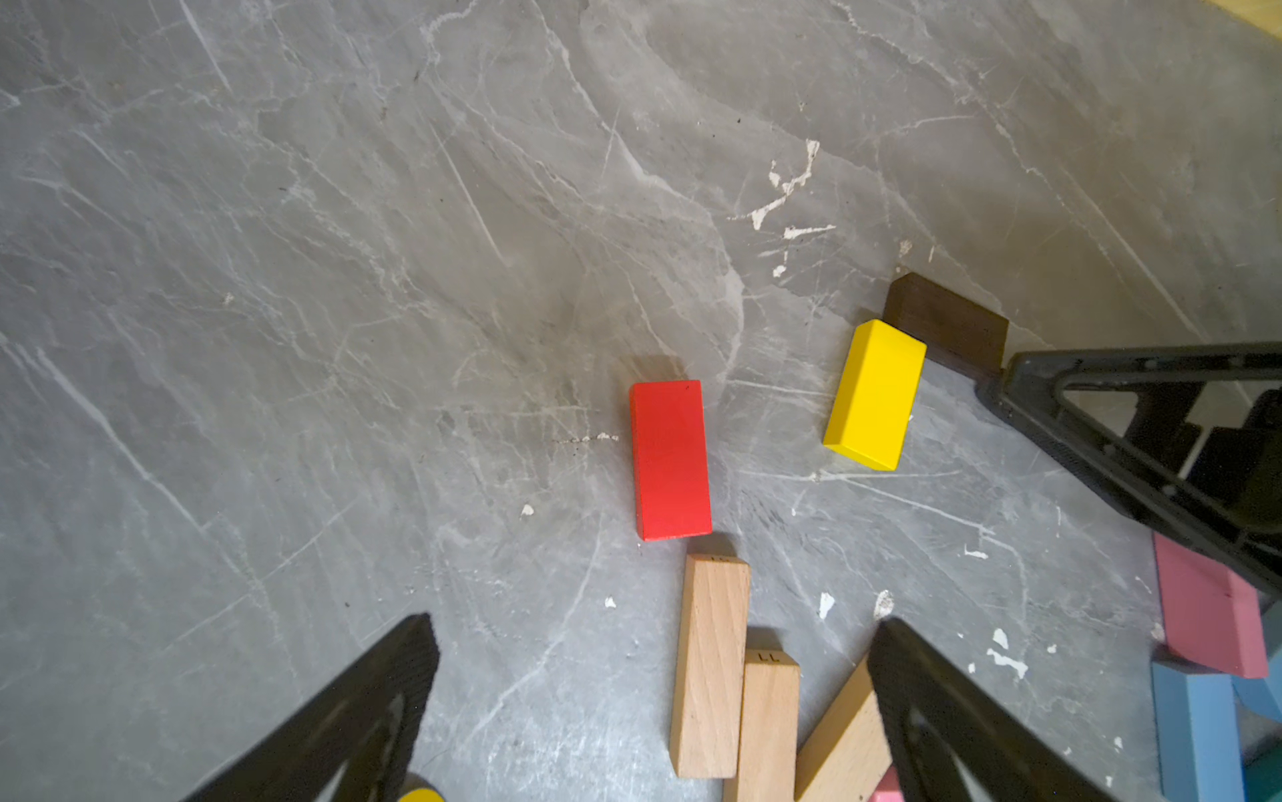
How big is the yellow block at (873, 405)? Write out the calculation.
Real span: about 6.2 cm
Opposite edges: (858, 461), (896, 329)
Apparent span = sqrt((896 - 858)^2 + (461 - 329)^2) = 137 px
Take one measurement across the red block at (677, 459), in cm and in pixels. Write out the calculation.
Real span: about 3.0 cm
Opposite edges: (634, 462), (706, 458)
Apparent span = sqrt((706 - 634)^2 + (462 - 458)^2) = 72 px
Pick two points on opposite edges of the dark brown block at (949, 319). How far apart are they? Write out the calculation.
Real span: about 3.3 cm
Opposite edges: (930, 359), (961, 296)
Apparent span = sqrt((961 - 930)^2 + (359 - 296)^2) = 70 px
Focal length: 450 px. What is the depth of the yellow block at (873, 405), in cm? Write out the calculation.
Distance from the camera = focal length * real span / apparent span = 450 * 6.2 / 137 = 20.4 cm
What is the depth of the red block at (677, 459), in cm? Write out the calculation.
Distance from the camera = focal length * real span / apparent span = 450 * 3.0 / 72 = 18.8 cm
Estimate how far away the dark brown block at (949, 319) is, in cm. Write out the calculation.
Distance from the camera = focal length * real span / apparent span = 450 * 3.3 / 70 = 21.2 cm
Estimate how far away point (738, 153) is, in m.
0.23
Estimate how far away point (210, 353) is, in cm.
17.1
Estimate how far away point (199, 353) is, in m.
0.17
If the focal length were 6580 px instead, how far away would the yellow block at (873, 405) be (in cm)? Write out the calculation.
Distance from the camera = focal length * real span / apparent span = 6580 * 6.2 / 137 = 297.8 cm
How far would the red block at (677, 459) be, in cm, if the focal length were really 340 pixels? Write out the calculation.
Distance from the camera = focal length * real span / apparent span = 340 * 3.0 / 72 = 14.2 cm
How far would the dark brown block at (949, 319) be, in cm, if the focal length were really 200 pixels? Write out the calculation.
Distance from the camera = focal length * real span / apparent span = 200 * 3.3 / 70 = 9.4 cm
